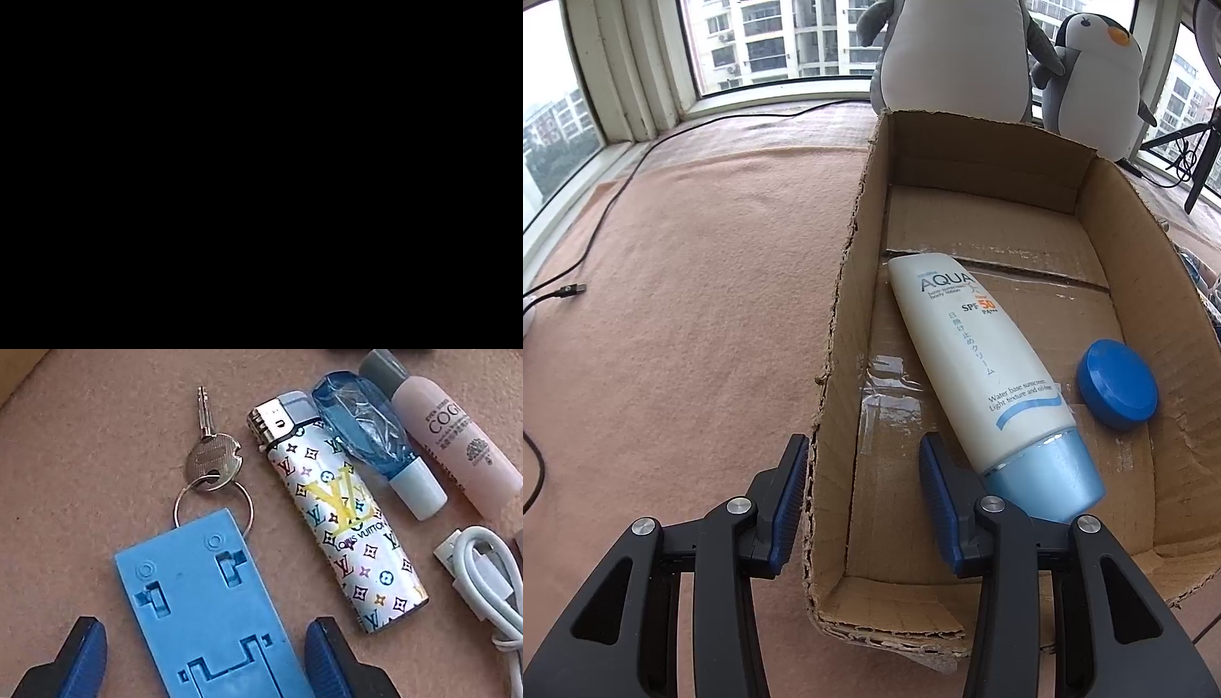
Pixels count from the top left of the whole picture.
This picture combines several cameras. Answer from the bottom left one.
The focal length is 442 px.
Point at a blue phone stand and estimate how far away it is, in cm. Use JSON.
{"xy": [219, 646], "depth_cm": 11.7}
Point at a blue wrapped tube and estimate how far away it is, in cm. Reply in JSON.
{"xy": [373, 440], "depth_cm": 12.4}
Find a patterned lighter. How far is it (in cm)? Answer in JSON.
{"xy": [337, 520], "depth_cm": 12.6}
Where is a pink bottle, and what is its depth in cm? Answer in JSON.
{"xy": [451, 438], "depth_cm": 12.7}
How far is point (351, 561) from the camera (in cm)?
12.1
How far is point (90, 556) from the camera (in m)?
0.137
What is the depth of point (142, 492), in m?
0.144
